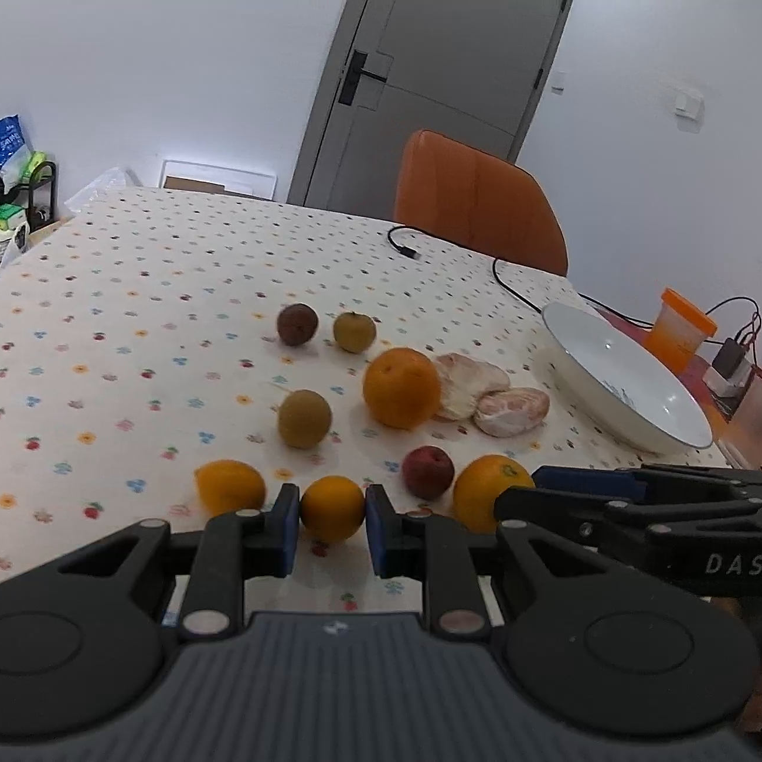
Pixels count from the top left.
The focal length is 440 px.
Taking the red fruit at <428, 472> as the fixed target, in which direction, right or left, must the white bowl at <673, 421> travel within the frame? left
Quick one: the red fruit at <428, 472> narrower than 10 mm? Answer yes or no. no
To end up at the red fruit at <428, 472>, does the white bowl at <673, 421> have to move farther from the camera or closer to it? closer
